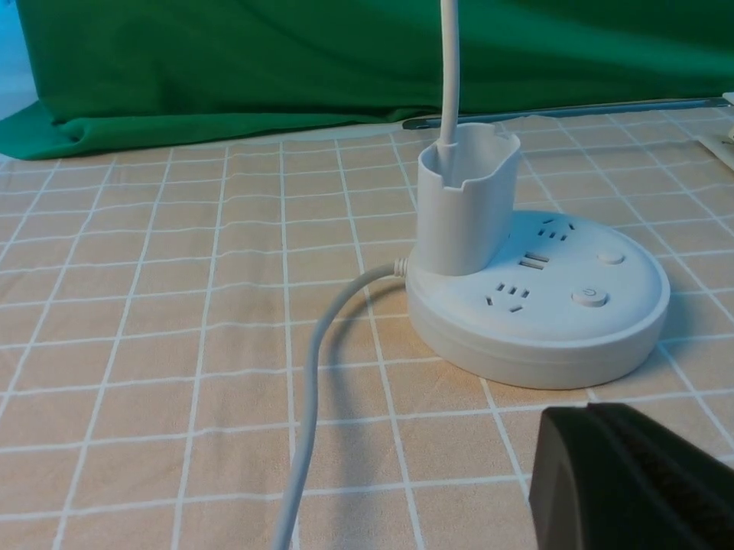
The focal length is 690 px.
- closest to lens, the power button @ (589, 296) or the spot at pixel (272, 113): The power button @ (589, 296).
- estimated depth of the spot at pixel (140, 381): 351 mm.
- the spot at pixel (84, 347) range from camera: 374 mm.
